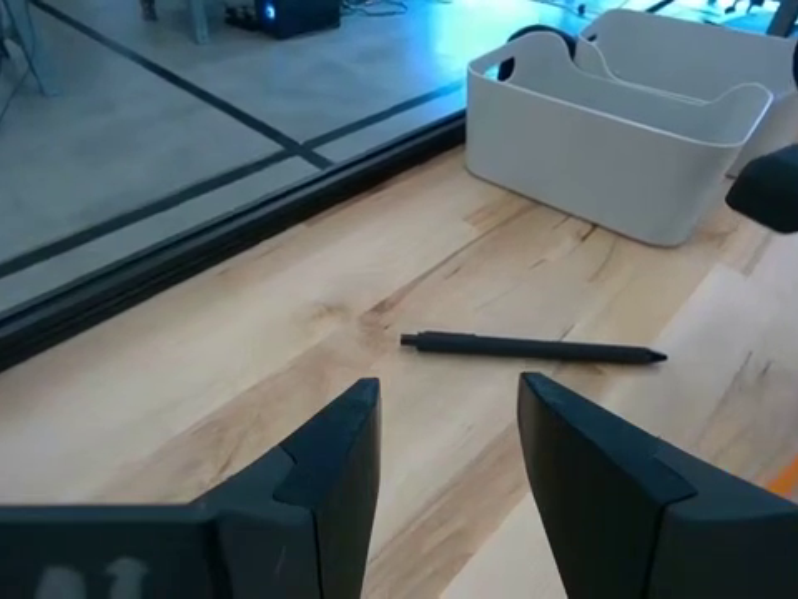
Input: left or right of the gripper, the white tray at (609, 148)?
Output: right
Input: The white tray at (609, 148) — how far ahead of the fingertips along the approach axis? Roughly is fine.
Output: around 27 centimetres
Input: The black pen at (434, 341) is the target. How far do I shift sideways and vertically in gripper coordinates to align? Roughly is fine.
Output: right by 1 centimetre, down by 6 centimetres
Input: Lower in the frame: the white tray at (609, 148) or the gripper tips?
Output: the gripper tips
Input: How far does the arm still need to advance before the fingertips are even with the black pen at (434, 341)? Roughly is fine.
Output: around 17 centimetres
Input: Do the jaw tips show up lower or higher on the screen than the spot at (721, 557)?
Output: higher
